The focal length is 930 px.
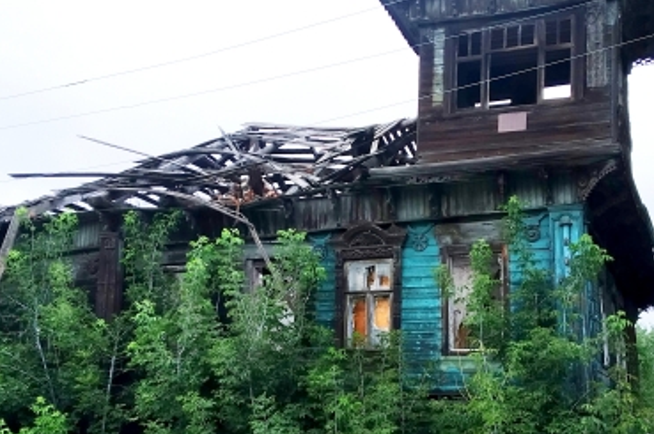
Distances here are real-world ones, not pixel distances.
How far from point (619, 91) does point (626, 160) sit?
111 centimetres

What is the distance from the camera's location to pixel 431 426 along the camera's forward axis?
484 inches

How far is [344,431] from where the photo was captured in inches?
473

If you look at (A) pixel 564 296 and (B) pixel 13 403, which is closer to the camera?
(A) pixel 564 296

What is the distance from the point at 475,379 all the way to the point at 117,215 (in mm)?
7877

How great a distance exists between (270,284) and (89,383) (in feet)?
10.9

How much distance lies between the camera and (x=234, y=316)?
13.1 meters

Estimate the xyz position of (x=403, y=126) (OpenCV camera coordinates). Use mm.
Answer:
(1382, -1636, 16866)

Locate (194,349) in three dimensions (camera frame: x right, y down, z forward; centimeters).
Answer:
(-188, 189, 1327)

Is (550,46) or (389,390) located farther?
(550,46)

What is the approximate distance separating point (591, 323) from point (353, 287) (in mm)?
3712

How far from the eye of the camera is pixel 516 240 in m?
13.1

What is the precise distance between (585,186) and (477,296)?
8.10 feet

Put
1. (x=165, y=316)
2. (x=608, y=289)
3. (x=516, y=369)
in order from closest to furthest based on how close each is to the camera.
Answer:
(x=516, y=369)
(x=165, y=316)
(x=608, y=289)

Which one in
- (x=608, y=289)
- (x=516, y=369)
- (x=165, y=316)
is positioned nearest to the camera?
(x=516, y=369)

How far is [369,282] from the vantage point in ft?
48.8

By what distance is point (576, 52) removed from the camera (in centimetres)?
1434

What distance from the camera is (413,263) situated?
14.6 meters

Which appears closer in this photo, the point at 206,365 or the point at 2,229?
the point at 206,365

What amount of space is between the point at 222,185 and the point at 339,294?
312 centimetres

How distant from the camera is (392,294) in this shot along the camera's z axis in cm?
1447

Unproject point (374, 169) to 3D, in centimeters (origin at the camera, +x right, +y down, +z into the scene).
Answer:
(74, -74, 1441)

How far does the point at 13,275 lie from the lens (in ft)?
51.7
